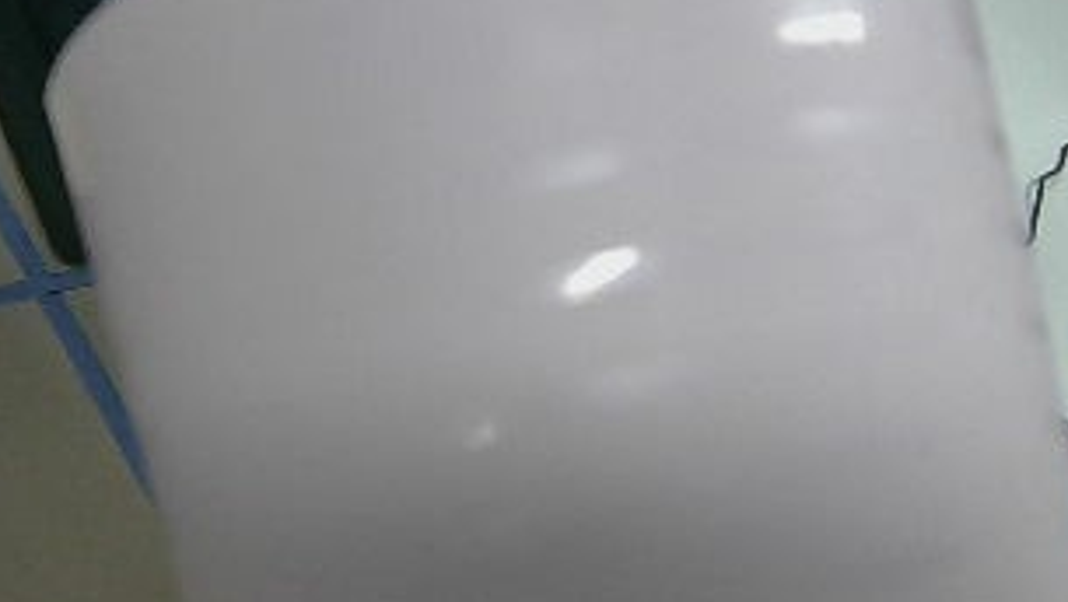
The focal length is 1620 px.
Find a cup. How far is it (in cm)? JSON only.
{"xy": [611, 404], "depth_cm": 10.3}
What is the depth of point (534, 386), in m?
0.104
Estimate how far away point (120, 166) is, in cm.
12.2
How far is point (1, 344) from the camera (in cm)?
59.6
